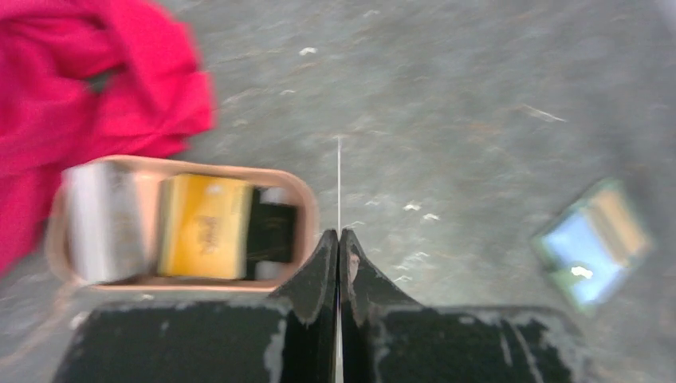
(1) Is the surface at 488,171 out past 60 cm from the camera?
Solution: no
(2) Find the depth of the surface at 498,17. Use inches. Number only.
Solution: 18.7
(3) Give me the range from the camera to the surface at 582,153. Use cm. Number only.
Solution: 47.0
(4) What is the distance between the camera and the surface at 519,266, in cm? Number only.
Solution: 40.4
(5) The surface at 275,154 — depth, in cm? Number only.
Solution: 34.7
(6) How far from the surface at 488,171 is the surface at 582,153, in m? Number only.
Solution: 0.163
